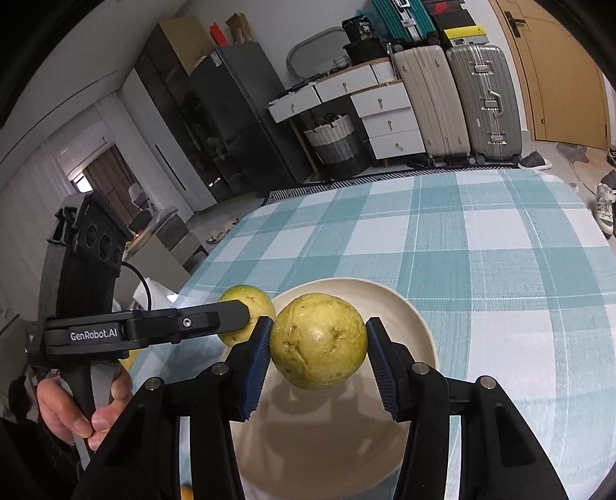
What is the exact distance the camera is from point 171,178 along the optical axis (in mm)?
2533

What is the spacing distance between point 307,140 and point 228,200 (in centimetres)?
135.7

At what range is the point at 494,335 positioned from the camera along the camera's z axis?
0.441 feet

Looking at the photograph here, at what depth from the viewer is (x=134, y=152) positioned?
209.2 centimetres

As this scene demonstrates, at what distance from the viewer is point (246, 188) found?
2216mm

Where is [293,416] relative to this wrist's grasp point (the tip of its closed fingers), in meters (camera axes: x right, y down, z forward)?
(-0.022, 0.081, 0.028)

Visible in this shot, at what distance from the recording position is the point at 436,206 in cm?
26.9

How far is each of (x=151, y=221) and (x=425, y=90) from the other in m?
1.864

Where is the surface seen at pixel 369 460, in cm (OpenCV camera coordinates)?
(3.2, 12.4, 11.0)

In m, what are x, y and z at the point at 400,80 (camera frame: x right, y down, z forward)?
(0.434, -1.001, 0.922)

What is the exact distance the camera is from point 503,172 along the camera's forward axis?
0.255m

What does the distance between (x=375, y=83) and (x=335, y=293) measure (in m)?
1.343

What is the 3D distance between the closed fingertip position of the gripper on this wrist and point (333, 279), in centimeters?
9.4

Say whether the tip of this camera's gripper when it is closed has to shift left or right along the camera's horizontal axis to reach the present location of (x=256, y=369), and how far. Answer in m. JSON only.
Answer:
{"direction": "left", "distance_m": 0.025}

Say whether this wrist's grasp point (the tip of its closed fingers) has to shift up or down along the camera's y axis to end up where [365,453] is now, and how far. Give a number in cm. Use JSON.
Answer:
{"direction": "down", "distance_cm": 8.5}

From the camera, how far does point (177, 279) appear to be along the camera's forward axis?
1.070m

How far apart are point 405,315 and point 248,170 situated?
2079 millimetres

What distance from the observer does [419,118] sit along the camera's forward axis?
104.5 cm

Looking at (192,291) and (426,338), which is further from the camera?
(192,291)

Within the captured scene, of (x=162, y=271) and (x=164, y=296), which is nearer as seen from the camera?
(x=164, y=296)

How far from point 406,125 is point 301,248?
1.244m

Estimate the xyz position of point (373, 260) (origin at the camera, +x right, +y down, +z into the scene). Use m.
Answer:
(0.059, -0.006, 0.252)

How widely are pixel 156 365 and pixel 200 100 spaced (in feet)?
7.106

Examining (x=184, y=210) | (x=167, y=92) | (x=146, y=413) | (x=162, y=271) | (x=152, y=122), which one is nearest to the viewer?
(x=146, y=413)

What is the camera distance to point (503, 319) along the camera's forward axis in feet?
0.454

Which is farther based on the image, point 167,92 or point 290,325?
point 167,92

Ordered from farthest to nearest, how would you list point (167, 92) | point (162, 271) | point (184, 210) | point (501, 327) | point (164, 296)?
point (184, 210) > point (167, 92) > point (162, 271) > point (164, 296) > point (501, 327)
